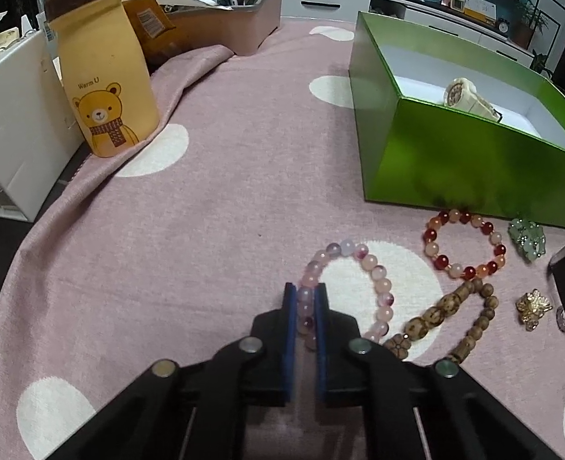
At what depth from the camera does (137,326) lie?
12.2 centimetres

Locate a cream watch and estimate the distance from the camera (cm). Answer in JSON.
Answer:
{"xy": [463, 95], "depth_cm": 20.5}

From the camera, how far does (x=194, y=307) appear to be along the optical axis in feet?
0.426

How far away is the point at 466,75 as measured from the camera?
24.7cm

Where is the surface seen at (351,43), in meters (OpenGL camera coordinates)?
(0.096, 0.271, -0.336)

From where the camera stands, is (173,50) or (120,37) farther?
(173,50)

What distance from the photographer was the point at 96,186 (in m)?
0.164

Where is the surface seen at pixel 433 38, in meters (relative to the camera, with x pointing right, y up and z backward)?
(0.163, 0.210, -0.223)

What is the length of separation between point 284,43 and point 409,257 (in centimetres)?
33.0

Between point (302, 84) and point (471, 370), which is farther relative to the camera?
point (302, 84)

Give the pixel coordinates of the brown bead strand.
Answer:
[449, 318]

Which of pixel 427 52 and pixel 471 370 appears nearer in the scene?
pixel 471 370

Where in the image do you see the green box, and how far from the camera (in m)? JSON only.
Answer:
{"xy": [486, 167], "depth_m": 0.128}

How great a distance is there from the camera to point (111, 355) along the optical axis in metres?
0.112

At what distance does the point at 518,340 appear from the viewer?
113 mm

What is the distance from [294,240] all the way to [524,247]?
0.161 metres

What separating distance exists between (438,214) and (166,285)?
167mm

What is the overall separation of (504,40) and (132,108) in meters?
2.357

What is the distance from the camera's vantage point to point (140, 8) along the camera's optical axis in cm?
18.3

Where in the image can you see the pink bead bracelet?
(372,270)

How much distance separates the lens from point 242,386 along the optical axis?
0.206 ft

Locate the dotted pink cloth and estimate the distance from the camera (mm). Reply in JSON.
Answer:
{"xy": [194, 249], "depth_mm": 148}
